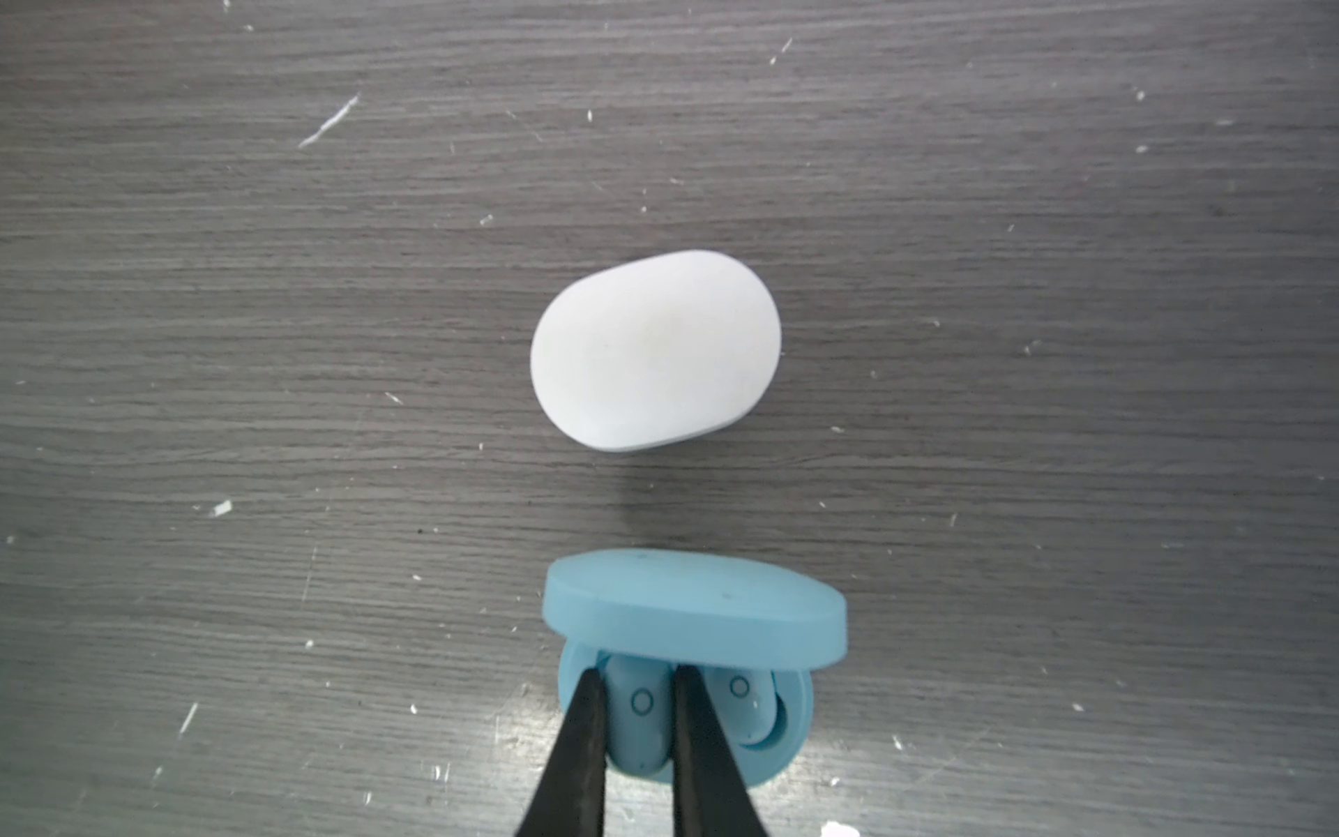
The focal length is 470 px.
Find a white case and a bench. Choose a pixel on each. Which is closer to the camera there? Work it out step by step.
White case: at (656, 351), depth ≈ 10.7 cm
Bench: at (217, 290), depth ≈ 14.7 cm
Depths: 10.7 < 14.7
Closer: white case
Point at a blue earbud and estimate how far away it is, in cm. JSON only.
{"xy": [642, 717], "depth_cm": 8.5}
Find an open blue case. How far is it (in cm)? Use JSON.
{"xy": [696, 605], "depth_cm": 7.7}
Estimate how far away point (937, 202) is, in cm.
13.0
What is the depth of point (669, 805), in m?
0.124
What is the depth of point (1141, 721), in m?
0.116
